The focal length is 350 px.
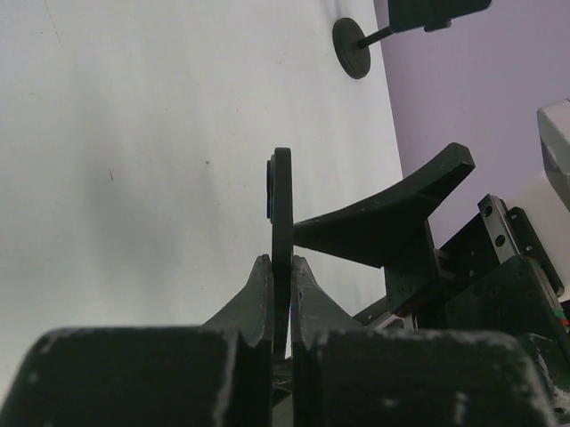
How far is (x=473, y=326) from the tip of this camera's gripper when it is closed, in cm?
9.2

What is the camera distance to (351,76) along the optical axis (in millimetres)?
643

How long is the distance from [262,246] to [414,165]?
53.6 centimetres

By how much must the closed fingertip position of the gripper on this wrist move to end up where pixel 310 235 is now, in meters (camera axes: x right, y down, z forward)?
(0.017, -0.005, 0.088)

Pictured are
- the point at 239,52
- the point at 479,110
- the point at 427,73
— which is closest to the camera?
the point at 239,52

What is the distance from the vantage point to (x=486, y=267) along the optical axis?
0.586ft

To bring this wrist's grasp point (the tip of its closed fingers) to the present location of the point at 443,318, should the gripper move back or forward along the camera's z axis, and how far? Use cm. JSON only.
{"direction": "forward", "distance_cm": 3.5}

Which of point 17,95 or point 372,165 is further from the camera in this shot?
point 372,165

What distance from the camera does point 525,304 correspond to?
0.447ft

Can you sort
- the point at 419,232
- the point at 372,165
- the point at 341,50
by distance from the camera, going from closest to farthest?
the point at 419,232 < the point at 341,50 < the point at 372,165

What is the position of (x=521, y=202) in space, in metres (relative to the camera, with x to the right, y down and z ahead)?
(0.114, -0.007, 0.169)

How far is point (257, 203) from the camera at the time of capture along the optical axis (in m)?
0.43

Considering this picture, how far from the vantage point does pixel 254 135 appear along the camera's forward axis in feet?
1.44

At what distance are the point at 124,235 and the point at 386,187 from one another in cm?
53.5

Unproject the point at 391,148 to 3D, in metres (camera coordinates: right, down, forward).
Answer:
(0.221, -0.146, 0.742)

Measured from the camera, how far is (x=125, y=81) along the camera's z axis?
0.32m

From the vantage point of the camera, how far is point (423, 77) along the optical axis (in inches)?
30.82

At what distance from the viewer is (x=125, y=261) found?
0.987 feet

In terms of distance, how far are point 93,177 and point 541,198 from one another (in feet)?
1.01

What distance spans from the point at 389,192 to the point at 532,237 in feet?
0.27

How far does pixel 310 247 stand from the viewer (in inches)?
9.71

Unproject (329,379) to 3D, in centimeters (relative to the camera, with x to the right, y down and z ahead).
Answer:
(0.4, 1.5, 3.2)

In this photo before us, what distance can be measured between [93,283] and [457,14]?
57.6 centimetres

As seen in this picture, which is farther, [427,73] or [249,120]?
[427,73]

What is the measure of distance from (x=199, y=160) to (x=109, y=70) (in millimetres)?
115

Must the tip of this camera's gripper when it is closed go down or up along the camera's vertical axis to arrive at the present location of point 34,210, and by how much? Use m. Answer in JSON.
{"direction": "up", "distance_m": 0.022}
